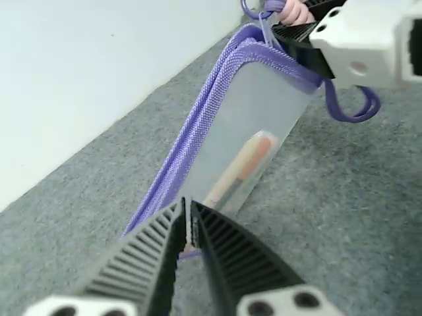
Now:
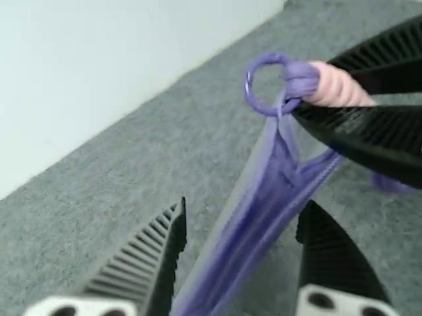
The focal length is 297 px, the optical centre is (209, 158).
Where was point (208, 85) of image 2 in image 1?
[177, 97]
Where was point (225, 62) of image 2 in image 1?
[191, 75]
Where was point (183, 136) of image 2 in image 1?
[156, 146]
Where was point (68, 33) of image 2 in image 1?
[35, 58]
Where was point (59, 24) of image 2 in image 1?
[26, 50]
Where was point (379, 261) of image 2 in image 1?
[342, 236]
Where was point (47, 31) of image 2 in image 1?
[15, 58]
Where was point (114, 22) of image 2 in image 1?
[80, 45]
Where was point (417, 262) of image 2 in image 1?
[376, 233]
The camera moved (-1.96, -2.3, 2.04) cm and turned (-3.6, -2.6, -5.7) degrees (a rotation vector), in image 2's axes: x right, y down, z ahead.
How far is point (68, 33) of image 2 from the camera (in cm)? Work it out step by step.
Match in image 1: (35, 58)
Lens distortion: small
With the camera's turn undone = (35, 58) rotated by (3.6, 2.6, 5.7) degrees = (60, 23)
Disparity in y = 23 - 33 = -10 px
Pixels from centre = 23 - 158 = -135 px
Depth = (focal length * move down - pixels from centre * move ahead) / disparity = (297 * (-2.3) - (-135) * 2.04) / (-10) = (-683.1 - (-275.4)) / (-10) = -407.7 / (-10) = 40.8 cm
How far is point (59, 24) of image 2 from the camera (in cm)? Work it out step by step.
Match in image 1: (26, 50)
Lens distortion: small
With the camera's turn undone = (26, 50) rotated by (3.6, 2.6, 5.7) degrees = (52, 14)
Disparity in y = 14 - 24 = -10 px
Pixels from centre = 14 - 158 = -144 px
Depth = (focal length * move down - pixels from centre * move ahead) / disparity = (297 * (-2.3) - (-144) * 2.04) / (-10) = (-683.1 - (-293.76)) / (-10) = -389.34 / (-10) = 38.9 cm
